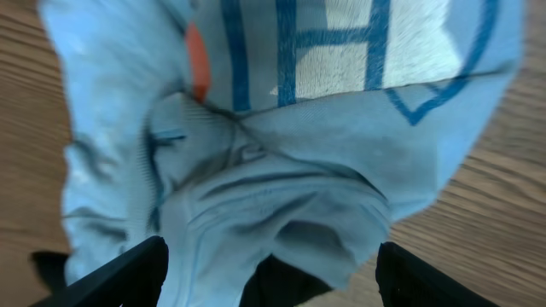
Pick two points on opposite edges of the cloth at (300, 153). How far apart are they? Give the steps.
Physical size ≈ 21.9 cm
Edge pixels: (66, 153), (465, 153)
Size in the image = 465 - 66 = 399 px
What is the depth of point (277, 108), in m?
0.121
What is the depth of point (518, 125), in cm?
13.3
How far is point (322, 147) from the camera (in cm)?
12.0
